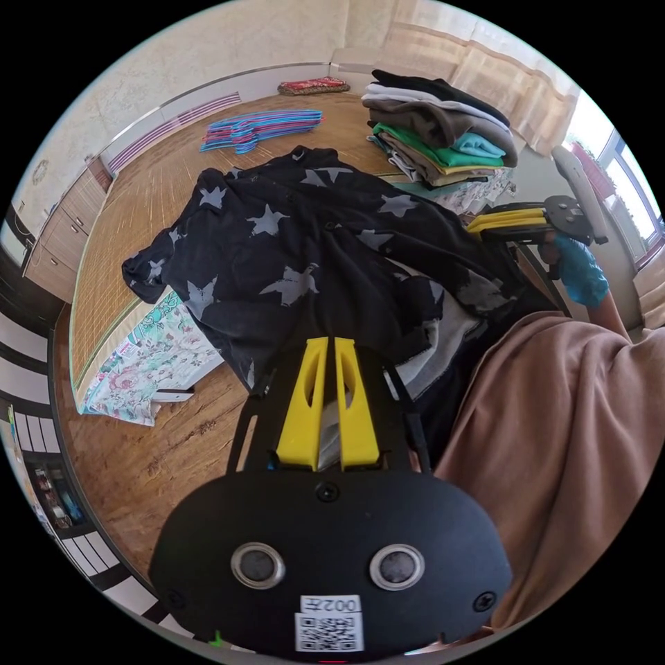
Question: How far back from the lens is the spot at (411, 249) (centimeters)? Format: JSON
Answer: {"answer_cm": 35.0}

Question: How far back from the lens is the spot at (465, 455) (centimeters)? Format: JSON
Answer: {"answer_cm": 17.4}

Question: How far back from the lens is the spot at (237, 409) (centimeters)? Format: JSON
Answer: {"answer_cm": 110.9}

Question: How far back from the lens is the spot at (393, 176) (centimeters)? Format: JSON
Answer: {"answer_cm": 58.4}

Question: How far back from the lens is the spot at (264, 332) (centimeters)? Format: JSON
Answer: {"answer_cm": 32.1}

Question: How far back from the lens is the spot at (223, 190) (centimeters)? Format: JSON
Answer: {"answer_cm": 45.3}

